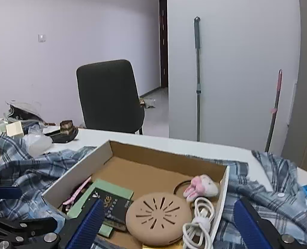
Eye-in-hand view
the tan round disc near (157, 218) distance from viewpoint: 0.2 m.
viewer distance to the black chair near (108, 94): 1.1 m.
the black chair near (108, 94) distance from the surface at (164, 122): 1.6 m.
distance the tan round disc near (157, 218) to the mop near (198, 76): 1.2 m.
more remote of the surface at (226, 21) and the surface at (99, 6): The surface at (99, 6).
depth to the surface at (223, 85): 1.2 m.
